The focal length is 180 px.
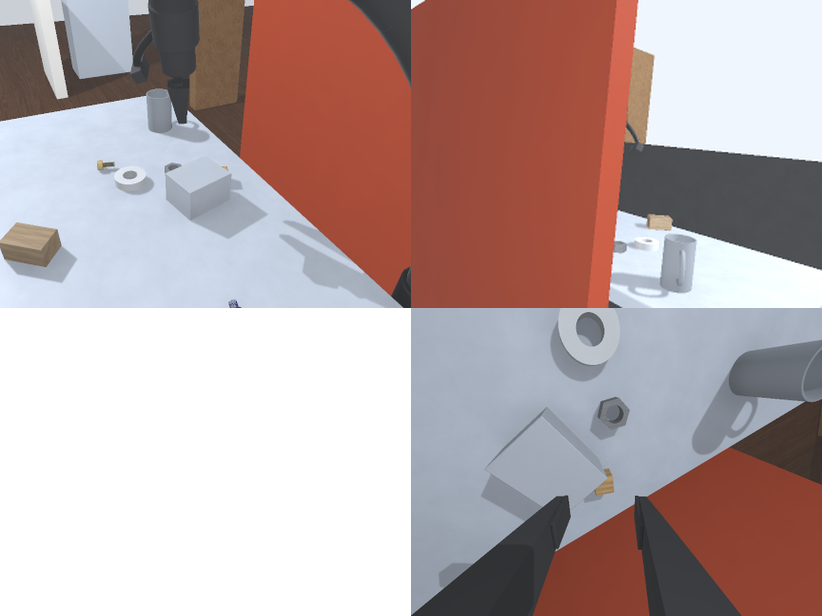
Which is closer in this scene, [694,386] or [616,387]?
[616,387]

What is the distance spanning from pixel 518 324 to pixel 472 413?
0.117 m

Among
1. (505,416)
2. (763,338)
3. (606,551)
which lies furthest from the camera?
(606,551)

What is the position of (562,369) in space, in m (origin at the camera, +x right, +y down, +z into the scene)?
(-0.068, -0.117, 0.225)

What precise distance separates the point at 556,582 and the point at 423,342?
2.531 ft

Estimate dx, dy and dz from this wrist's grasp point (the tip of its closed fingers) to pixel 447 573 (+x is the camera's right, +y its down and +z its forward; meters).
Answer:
(-0.278, 0.164, 0.197)

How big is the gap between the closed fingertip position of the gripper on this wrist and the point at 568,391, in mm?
187

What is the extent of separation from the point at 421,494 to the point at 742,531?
721 mm

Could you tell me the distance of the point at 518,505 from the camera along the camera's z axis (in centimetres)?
28.5

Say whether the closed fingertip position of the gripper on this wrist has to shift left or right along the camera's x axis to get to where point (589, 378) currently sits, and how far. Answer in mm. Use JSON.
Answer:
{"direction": "left", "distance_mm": 27}

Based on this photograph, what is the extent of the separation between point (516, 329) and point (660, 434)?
0.770 ft

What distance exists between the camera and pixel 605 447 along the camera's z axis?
0.933 feet

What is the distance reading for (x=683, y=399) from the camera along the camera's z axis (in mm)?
285

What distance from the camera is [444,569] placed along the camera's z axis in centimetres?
29.8

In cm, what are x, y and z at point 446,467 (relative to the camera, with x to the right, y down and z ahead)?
(-22.6, 0.7, 23.6)

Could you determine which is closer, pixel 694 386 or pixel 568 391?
pixel 568 391

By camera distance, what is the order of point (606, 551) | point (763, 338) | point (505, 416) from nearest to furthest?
point (505, 416) < point (763, 338) < point (606, 551)

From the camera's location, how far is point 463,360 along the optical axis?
19.7 centimetres

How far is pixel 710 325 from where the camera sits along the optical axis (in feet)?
0.820

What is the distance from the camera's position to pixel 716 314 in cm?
24.7

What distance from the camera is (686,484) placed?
76.9cm

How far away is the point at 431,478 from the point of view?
23.7cm

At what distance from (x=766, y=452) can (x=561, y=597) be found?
157.6 centimetres

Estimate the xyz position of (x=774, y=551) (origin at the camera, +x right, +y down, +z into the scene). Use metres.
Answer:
(0.408, 0.232, 0.462)

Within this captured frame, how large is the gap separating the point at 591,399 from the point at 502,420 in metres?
0.118

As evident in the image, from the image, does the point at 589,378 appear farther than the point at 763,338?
No

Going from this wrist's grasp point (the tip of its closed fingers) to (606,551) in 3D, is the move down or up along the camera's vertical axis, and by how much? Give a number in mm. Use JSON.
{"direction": "down", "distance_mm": 320}
